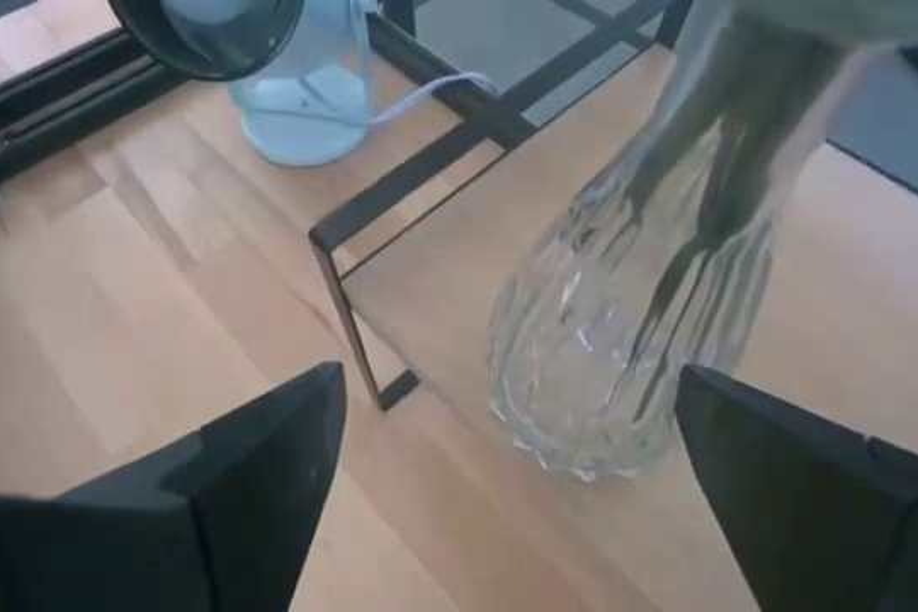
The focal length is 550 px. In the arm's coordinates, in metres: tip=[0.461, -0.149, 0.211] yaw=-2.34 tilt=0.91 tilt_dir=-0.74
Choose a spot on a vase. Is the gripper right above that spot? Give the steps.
Vase: at (592, 410)
Where the gripper would land: (492, 542)
Gap right in the image ~ 0.029 m
Gap up in the image ~ 0.019 m
Image right, in the arm's axes = (cos(yaw), sin(yaw)) = (cos(-2.34), sin(-2.34)) = (-0.696, -0.718)
Image up, in the arm's axes = (-sin(yaw), cos(yaw)) = (0.718, -0.696)
Move = gap right * image right + gap up * image up = 0.029 * (-0.696, -0.718) + 0.019 * (0.718, -0.696) = (-0.007, -0.034) m
New position = tip + move = (0.461, -0.149) + (-0.007, -0.034) = (0.454, -0.183) m
Distance to move = sqrt((-0.007)**2 + (-0.034)**2) = 0.035 m
Lined up (within 0.02 m)? 0.035 >= 0.02, so no
